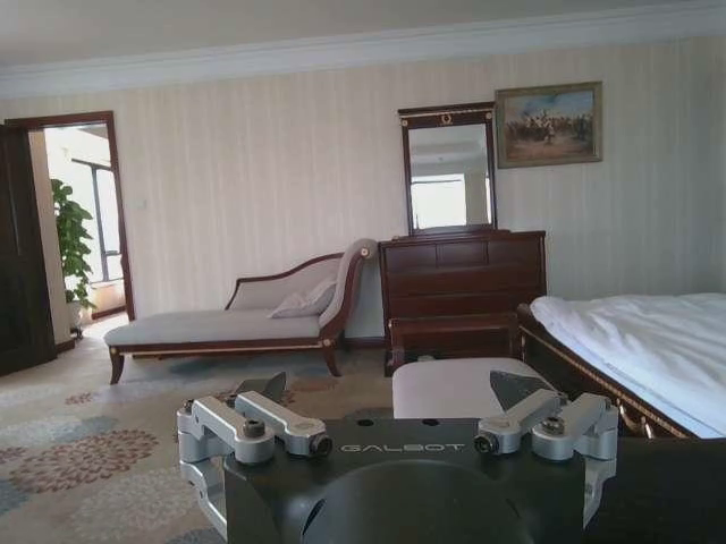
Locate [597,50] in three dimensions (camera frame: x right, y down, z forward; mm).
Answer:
(1779, -1754, 3418)

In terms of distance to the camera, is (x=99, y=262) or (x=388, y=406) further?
(x=99, y=262)

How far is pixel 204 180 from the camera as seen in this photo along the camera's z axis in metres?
3.635

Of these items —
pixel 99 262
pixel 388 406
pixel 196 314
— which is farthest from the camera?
pixel 99 262

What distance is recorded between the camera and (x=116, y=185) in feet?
11.984

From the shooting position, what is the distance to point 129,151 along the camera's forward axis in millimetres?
3629

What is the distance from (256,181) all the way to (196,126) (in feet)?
2.161

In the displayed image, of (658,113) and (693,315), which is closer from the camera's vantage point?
(693,315)

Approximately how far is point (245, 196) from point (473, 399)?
2.900m

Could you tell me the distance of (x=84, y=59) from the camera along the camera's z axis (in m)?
3.523

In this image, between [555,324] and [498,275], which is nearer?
[555,324]

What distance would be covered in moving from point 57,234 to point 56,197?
53.0 cm

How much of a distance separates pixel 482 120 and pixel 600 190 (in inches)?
42.75

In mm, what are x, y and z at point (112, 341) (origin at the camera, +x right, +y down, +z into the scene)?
(-1688, 425, 2968)

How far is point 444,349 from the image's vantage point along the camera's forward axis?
10.092ft

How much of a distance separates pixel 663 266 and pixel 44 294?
5.110 meters

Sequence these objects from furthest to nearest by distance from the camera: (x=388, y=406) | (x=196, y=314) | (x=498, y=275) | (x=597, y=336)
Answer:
(x=196, y=314), (x=498, y=275), (x=388, y=406), (x=597, y=336)

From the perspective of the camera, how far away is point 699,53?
11.091ft

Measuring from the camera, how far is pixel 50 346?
3.828m

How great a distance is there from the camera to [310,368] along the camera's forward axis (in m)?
3.192

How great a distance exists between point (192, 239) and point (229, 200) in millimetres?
454

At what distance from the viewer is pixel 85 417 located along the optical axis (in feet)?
8.083

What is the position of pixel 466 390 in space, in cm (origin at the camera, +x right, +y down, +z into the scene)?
(29.3, 32.7, 130.1)
